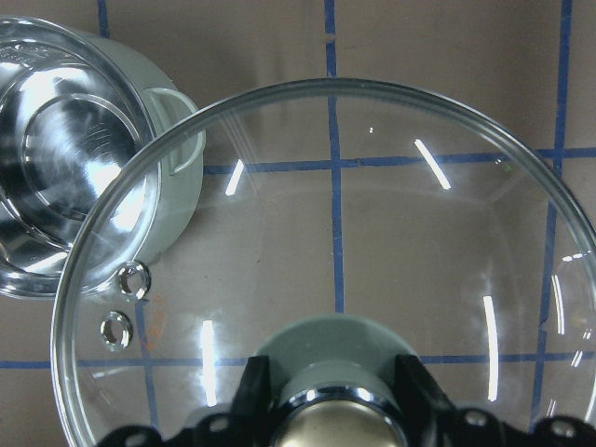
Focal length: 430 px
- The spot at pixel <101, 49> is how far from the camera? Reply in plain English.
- Looks like 34.6 centimeters.
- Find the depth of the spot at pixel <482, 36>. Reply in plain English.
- Around 44.1 centimeters.
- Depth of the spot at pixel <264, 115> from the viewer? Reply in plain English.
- Looks like 46.8 centimeters.
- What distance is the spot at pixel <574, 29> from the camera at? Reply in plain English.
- Maybe 43.4 centimeters.
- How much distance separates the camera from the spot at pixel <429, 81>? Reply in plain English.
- The camera is 45.3 centimeters from the spot at pixel <429, 81>.
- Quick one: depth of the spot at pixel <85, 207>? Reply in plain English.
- Depth: 46.7 centimeters.
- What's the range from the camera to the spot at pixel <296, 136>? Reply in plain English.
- 47.1 centimeters or so.
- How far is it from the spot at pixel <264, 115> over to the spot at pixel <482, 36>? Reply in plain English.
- About 23.8 centimeters apart.
